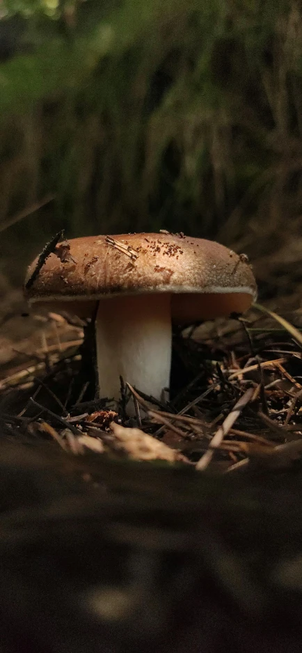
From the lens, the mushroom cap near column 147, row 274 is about 21.0cm away.
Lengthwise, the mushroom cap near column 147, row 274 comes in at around 9.2cm.
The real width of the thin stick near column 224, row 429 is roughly 0.4cm.
